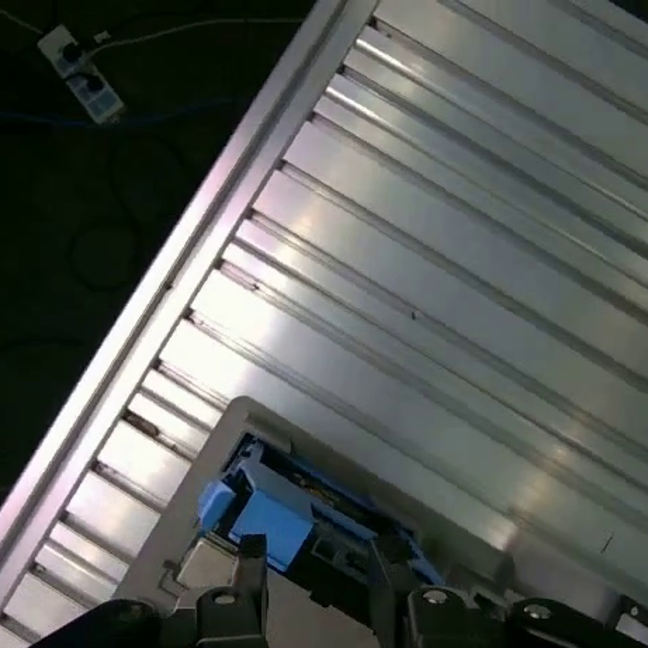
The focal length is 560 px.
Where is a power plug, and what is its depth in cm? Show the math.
Pixel: (58, 45)
Edges: (49, 33), (114, 120)
Size in pixels = √((114 − 49)² + (120 − 33)²) = 109 px
True size ≈ 24.1 cm
Distance from the camera = focal length × true size ÷ size in pixels = 560 × 24.1 ÷ 109 = 123.8 cm
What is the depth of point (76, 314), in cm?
120.9
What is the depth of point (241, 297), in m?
0.376
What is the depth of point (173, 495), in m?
0.364
